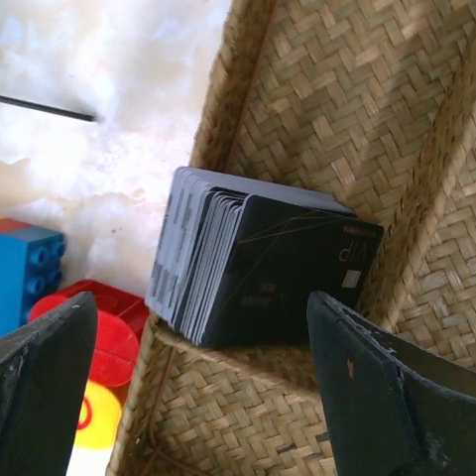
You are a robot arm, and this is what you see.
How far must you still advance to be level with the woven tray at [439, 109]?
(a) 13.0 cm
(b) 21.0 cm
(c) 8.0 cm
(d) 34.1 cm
c
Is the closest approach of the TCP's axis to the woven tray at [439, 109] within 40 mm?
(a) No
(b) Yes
a
